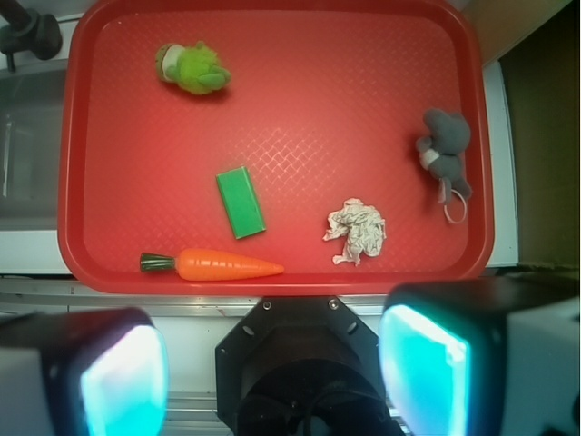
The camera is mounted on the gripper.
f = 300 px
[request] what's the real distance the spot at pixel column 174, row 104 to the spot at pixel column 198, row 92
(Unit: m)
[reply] roughly 0.030 metres
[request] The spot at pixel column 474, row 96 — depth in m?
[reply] roughly 0.273 metres
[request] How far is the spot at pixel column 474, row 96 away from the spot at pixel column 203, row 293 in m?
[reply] roughly 0.313 metres
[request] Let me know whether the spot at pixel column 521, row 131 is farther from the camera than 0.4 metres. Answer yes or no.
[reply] no
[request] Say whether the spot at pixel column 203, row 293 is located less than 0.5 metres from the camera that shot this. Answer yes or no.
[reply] yes
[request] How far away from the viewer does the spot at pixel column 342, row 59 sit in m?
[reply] roughly 0.285 metres
